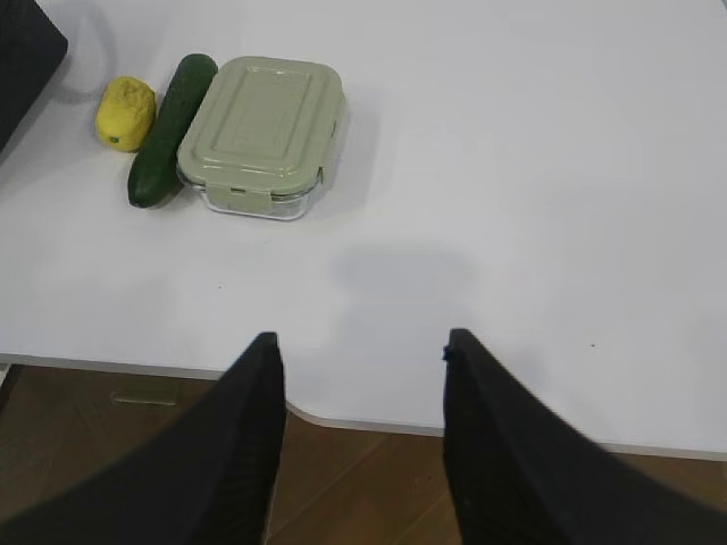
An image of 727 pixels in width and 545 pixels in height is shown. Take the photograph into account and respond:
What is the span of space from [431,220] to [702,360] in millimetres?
202

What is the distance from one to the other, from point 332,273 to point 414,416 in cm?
11.6

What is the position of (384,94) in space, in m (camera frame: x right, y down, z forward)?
(0.017, -0.144, 0.512)

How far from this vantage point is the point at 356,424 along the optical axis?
1.118ft

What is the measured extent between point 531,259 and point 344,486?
0.848 metres

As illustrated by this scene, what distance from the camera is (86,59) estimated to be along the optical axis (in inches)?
21.16

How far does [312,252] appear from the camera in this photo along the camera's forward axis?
0.410 metres

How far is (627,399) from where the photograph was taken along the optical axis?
34.8 centimetres

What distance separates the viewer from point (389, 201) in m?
0.438

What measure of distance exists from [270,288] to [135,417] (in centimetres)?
94.6

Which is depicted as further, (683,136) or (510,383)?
(683,136)

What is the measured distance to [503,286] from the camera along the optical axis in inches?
15.50

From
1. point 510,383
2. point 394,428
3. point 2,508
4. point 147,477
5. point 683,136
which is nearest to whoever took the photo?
point 147,477

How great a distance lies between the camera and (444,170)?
0.458m

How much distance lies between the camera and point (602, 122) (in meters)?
0.493

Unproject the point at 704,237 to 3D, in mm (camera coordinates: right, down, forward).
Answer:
(253, -10, 420)

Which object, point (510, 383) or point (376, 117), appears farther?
point (376, 117)

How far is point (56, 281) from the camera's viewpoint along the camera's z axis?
1.291 feet

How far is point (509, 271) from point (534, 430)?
33.0 centimetres

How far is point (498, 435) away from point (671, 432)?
1.031 ft

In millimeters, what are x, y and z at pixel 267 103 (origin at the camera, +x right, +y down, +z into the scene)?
(-74, -111, 419)

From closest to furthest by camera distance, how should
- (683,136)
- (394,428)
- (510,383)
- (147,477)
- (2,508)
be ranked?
(147,477)
(510,383)
(394,428)
(683,136)
(2,508)
